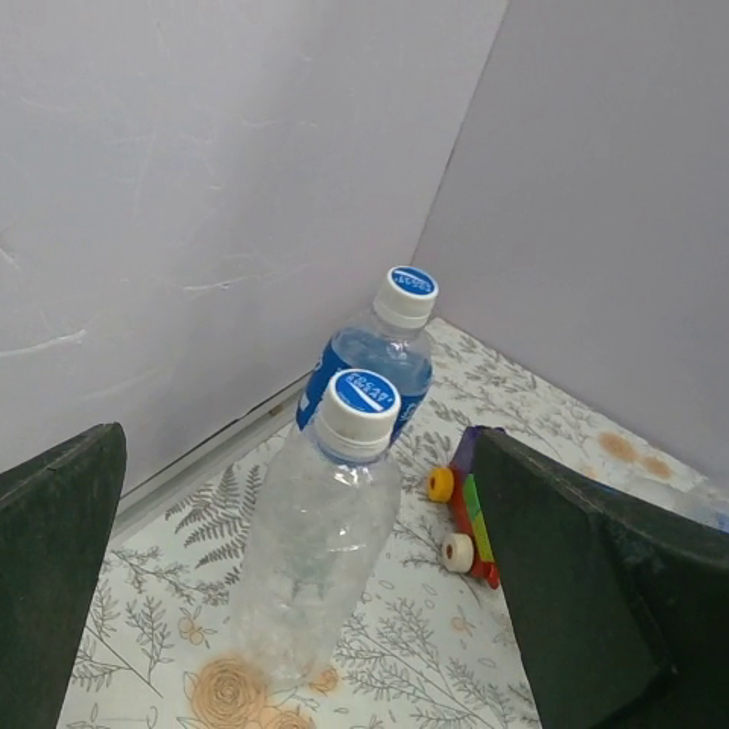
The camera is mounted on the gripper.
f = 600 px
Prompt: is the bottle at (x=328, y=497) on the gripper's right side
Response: Yep.

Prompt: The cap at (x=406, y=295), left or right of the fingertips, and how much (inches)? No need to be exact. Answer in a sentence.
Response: Centering the tool tip on the cap at (x=406, y=295) calls for a sideways translation of 2 in right.

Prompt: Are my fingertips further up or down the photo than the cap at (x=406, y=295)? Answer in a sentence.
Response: In the photo, the fingertips appear further down.

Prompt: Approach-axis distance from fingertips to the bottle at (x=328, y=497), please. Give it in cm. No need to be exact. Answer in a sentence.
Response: In the gripper's forward direction, the gap from the tips to the bottle at (x=328, y=497) measures 5 cm.

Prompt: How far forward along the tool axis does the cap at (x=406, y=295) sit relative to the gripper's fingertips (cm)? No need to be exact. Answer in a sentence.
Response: The forward offset of the cap at (x=406, y=295) from the gripper's fingertips along the gripper's pointing direction is 15 cm.

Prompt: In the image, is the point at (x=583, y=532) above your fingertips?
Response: Nope.

